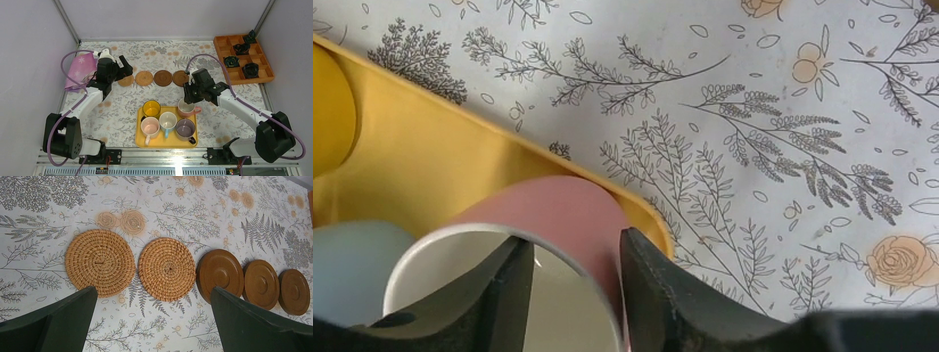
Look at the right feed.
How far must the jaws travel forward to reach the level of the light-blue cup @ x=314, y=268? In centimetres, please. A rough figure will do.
Approx. 1 centimetre
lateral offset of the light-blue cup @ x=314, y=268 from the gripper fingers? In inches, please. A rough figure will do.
Left: 4 inches
